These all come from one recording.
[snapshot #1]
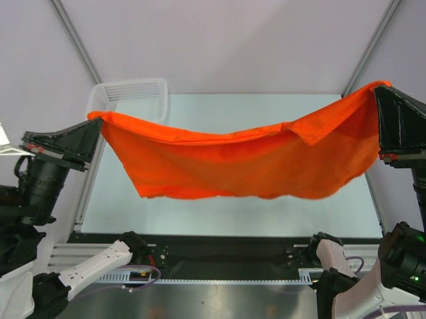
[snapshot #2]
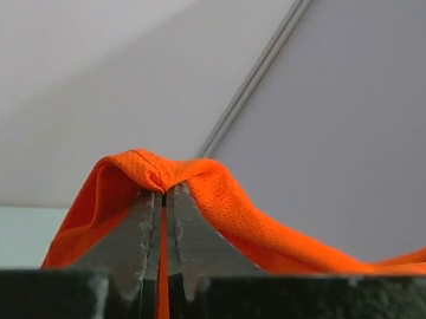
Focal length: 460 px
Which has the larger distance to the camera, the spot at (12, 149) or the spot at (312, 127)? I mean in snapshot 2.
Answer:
the spot at (312, 127)
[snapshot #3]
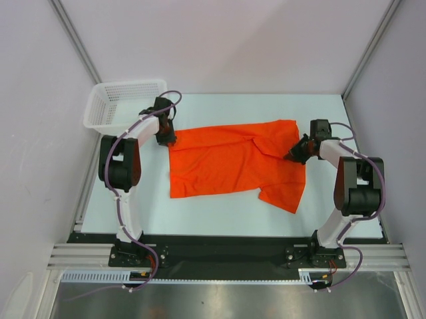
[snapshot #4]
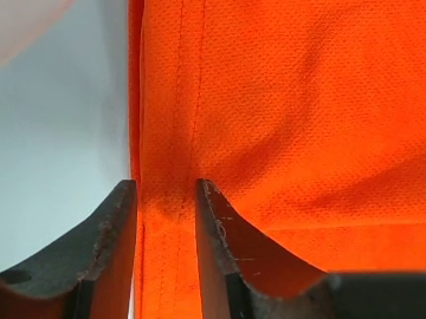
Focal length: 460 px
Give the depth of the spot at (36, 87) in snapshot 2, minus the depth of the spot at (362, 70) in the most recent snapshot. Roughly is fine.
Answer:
0.67m
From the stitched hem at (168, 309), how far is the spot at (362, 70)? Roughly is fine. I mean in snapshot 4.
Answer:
0.13m
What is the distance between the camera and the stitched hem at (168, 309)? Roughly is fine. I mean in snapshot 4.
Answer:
0.20m
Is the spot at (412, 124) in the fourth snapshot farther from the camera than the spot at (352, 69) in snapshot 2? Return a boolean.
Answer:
false
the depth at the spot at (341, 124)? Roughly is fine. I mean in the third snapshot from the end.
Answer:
1.03m
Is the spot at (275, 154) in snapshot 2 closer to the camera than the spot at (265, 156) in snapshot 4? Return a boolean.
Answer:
false
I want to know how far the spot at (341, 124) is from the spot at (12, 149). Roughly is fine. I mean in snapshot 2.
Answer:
0.69m
